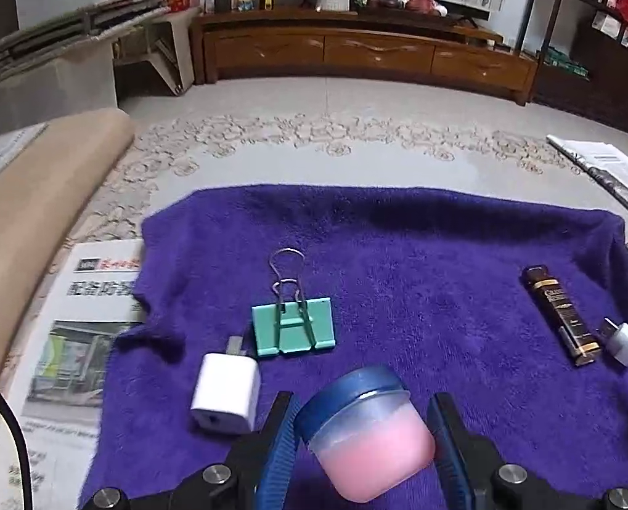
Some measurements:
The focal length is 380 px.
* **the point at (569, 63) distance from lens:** 1.72 metres.
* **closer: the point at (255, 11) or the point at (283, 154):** The point at (283, 154).
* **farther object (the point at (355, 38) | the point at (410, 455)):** The point at (355, 38).
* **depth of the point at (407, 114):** 1.54 metres.
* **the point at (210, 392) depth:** 0.15 metres.
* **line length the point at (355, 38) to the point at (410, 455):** 1.97 metres.
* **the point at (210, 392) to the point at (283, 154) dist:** 0.27 metres.
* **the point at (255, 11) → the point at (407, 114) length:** 0.93 metres.
